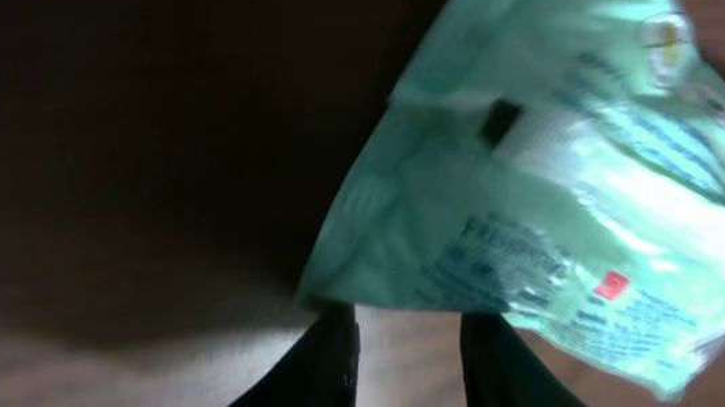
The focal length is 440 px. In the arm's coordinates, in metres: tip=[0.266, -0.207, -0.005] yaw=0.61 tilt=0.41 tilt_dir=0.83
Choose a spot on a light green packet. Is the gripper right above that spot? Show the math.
Light green packet: pixel (575, 195)
Spot straight below the gripper: (388, 298)
Gap right in the picture ≈ 0.027 m
Gap up in the picture ≈ 0.032 m
Picture right, in the arm's axes = (cos(yaw), sin(yaw)) = (cos(0.61), sin(0.61)) = (0.820, 0.573)
Picture up, in the arm's axes = (-sin(yaw), cos(yaw)) = (-0.573, 0.820)
Move = gap right × picture right + gap up × picture up = 0.027 × (0.820, 0.573) + 0.032 × (-0.573, 0.820) = (0.004, 0.042) m
New position = tip + move = (0.266, -0.207) + (0.004, 0.042) = (0.270, -0.165) m
Length of the move = √(0.004² + 0.042²) = 0.042 m
Lined up (within 0.02 m)? 0.042 ≥ 0.02, so no
